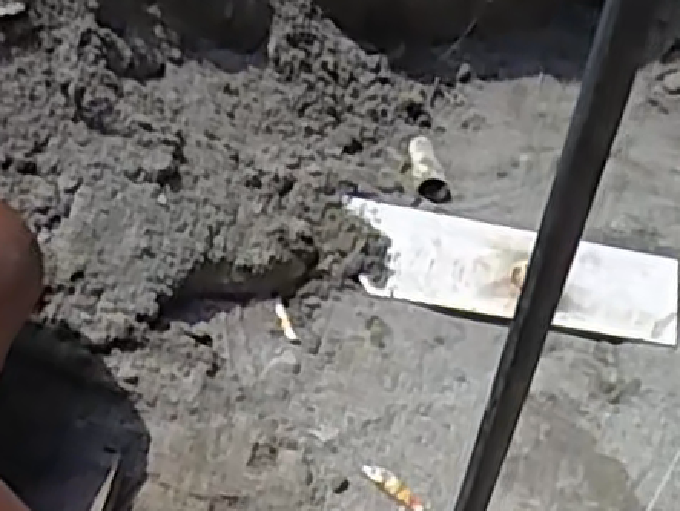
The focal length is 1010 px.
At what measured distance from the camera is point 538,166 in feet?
3.367

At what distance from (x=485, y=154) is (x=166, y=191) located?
0.378 metres

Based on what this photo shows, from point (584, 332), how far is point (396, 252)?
0.577 ft

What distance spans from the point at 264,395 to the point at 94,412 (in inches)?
4.92

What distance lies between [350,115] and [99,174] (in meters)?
0.307

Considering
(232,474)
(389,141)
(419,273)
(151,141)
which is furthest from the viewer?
(389,141)

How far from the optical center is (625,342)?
0.857 meters

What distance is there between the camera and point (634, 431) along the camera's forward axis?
0.798 metres

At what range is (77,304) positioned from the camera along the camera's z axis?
0.752 meters

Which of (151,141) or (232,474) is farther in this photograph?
(151,141)

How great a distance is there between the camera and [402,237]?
0.895 meters

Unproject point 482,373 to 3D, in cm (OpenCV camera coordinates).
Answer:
(11.6, 9.6, 82.1)

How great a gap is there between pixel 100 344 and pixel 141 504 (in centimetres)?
12.2

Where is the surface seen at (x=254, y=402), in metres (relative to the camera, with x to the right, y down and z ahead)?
(-0.064, 0.110, 0.764)

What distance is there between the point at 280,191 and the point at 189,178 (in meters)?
0.098

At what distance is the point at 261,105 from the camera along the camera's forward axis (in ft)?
3.112

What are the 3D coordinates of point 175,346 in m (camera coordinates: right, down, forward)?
(-0.124, 0.068, 0.767)

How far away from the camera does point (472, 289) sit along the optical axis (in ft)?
2.880

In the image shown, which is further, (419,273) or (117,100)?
(419,273)

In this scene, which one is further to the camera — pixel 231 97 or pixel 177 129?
pixel 231 97

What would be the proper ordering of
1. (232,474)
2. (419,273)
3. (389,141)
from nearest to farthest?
(232,474)
(419,273)
(389,141)

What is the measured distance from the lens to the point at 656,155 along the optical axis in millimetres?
1048

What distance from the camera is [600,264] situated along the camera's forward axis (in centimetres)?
90.5
